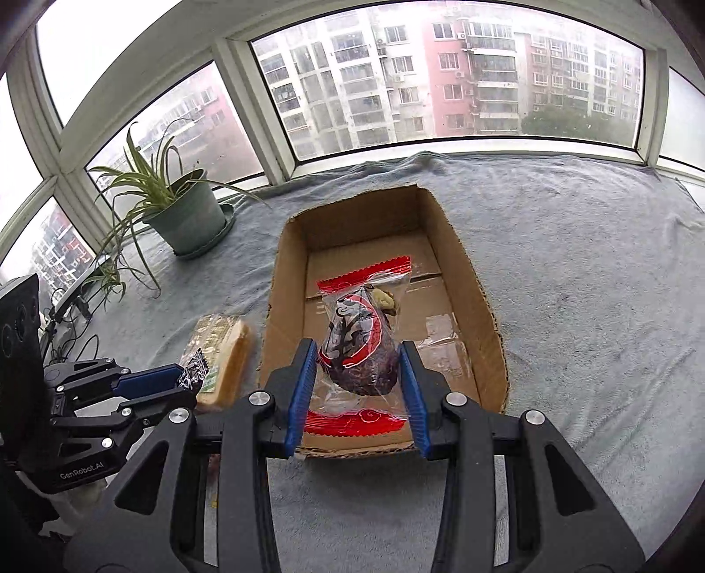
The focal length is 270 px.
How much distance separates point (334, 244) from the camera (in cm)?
34.3

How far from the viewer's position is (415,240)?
1.043ft

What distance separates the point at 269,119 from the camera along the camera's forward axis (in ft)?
1.38

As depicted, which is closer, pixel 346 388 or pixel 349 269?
pixel 346 388

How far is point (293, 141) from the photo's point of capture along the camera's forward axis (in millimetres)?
484

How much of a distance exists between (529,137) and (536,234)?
287 millimetres

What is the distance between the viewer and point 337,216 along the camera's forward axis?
0.32 metres

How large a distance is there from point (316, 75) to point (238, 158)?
0.25m

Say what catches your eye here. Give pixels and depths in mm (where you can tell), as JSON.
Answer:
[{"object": "grey blanket", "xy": [595, 273]}, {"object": "clear red-edged packet", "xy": [359, 339]}, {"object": "cardboard box", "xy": [487, 318], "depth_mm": 178}]

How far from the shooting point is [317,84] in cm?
39.4

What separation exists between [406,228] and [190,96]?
511mm

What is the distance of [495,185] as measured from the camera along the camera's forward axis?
14.32 inches

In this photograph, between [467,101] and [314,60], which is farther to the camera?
[467,101]

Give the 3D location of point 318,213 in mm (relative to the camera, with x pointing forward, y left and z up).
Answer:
(315, 41, 77)

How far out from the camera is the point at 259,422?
0.07 meters

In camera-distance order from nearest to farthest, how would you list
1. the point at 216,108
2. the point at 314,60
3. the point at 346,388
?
the point at 346,388
the point at 314,60
the point at 216,108

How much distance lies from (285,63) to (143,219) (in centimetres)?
37.1

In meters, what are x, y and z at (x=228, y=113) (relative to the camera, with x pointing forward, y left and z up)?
(0.430, 0.252, 0.332)
